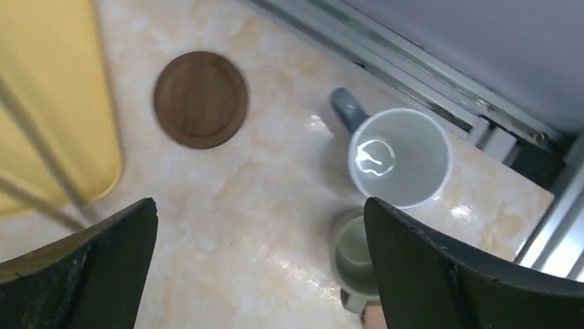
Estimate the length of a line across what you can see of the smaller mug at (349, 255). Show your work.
True size: about 7.7 cm
Opposite edges: (342, 216), (361, 312)
Size in pixels = sqrt((361 - 342)^2 + (312 - 216)^2) = 98 px
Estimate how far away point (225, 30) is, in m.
0.338
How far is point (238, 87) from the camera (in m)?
0.331
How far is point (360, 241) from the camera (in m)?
0.321
